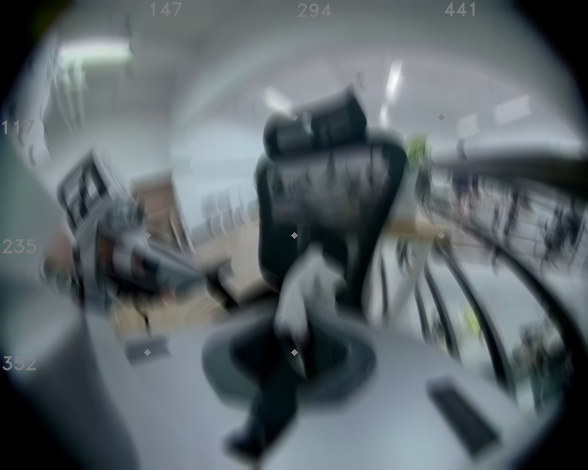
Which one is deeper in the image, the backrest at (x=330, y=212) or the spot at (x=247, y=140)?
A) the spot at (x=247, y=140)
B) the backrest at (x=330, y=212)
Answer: A
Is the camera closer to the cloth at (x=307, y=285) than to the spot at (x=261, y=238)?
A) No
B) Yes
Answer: B
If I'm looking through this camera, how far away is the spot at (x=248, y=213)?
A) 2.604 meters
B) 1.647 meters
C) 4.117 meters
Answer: C
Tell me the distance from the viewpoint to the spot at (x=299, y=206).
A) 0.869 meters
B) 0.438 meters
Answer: B
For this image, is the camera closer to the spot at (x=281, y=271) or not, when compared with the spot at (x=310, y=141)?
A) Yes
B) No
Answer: B
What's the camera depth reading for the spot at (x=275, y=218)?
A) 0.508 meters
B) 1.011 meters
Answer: A
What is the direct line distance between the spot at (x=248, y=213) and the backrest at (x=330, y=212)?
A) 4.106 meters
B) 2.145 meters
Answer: A
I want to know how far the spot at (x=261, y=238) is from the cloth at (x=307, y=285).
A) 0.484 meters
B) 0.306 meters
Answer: A
